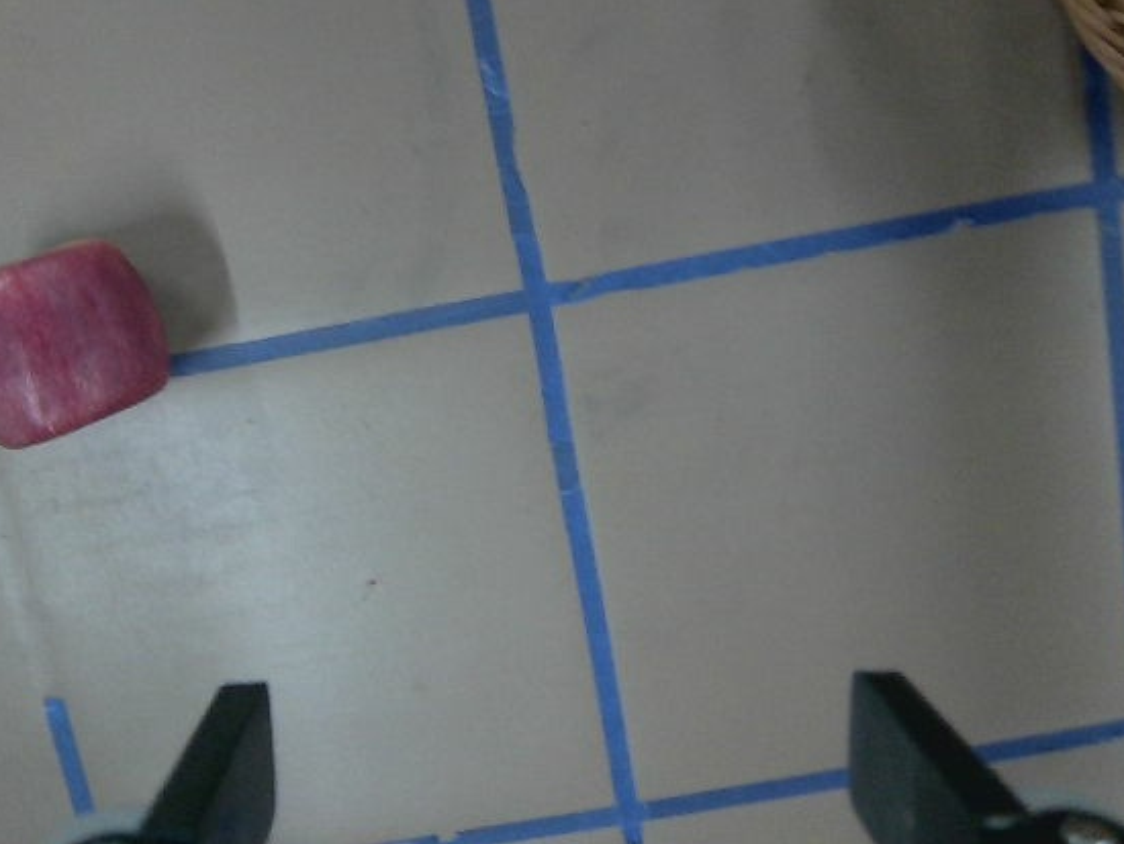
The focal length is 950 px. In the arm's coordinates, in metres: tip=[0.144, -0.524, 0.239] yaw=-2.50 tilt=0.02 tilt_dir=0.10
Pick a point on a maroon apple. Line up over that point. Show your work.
Maroon apple: at (56, 340)
Where the gripper would land: (527, 440)
Error right in the picture ≈ -0.167 m
Error up in the picture ≈ 0.051 m
Picture right, in the arm's axes = (cos(yaw), sin(yaw)) = (cos(-2.50), sin(-2.50)) = (-0.801, -0.598)
Picture up, in the arm's axes = (-sin(yaw), cos(yaw)) = (0.598, -0.801)
Move = error right × picture right + error up × picture up = -0.167 × (-0.801, -0.598) + 0.051 × (0.598, -0.801) = (0.164, 0.059) m
Goal = tip + move = (0.144, -0.524) + (0.164, 0.059) = (0.308, -0.465) m
Distance to move = √(0.164² + 0.059²) = 0.174 m
Lined up already (within 0.02 m)? 0.174 ≥ 0.02, so no
